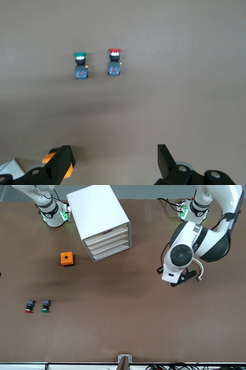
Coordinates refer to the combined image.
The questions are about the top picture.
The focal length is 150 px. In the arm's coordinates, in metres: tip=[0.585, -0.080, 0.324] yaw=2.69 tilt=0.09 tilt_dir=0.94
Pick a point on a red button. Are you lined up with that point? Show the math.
Red button: at (114, 61)
Spot straight below the gripper: (121, 90)
Error right in the picture: about -0.018 m
Error up in the picture: about 0.094 m
Picture right, in the arm's axes = (cos(yaw), sin(yaw)) = (cos(2.69), sin(2.69)) = (-0.900, 0.436)
Picture up, in the arm's axes = (-sin(yaw), cos(yaw)) = (-0.436, -0.900)
Move = error right * picture right + error up * picture up = -0.018 * (-0.900, 0.436) + 0.094 * (-0.436, -0.900) = (-0.025, -0.092) m
New position = tip + move = (0.585, -0.080) + (-0.025, -0.092) = (0.560, -0.172) m
Distance to move = sqrt((-0.025)^2 + (-0.092)^2) = 0.095 m
Lined up (within 0.02 m)? 0.095 >= 0.02, so no
